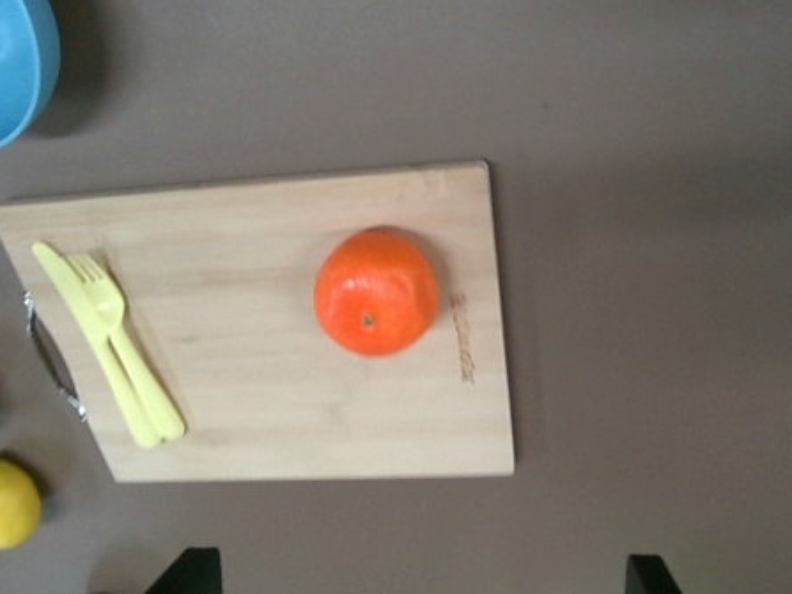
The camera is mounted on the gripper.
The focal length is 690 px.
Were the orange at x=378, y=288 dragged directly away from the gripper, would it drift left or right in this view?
left
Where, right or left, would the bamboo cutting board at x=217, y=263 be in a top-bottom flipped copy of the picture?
left
